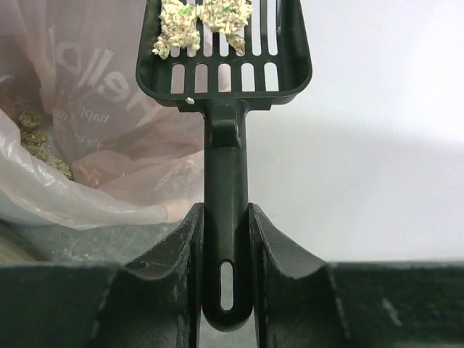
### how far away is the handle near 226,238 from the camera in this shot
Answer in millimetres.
Looks like 128 millimetres.

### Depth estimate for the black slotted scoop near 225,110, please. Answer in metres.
The depth is 0.148 metres.

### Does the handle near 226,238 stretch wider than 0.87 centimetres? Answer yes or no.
yes

